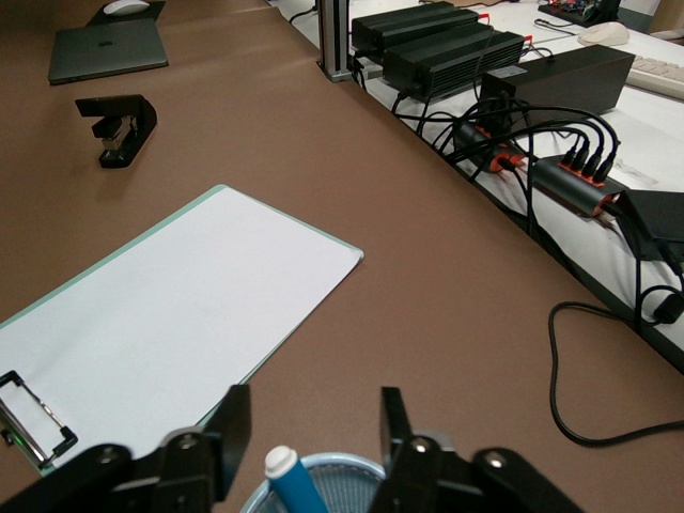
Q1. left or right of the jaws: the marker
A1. left

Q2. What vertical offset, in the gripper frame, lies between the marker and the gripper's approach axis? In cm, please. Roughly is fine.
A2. down by 3 centimetres

